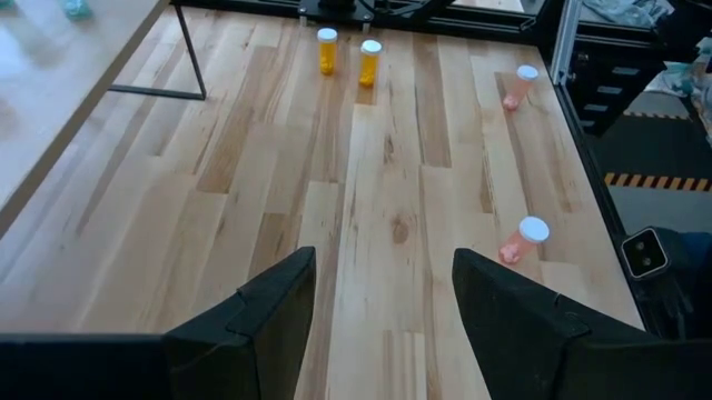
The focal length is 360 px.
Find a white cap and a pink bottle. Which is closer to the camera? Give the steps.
White cap: pixel (532, 227), depth ≈ 35.0 cm
Pink bottle: pixel (527, 73), depth ≈ 49.4 cm
Compare the depths: 35.0 < 49.4
Closer: white cap
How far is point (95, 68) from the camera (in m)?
0.30
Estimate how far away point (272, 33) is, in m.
0.59
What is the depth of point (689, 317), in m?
0.35
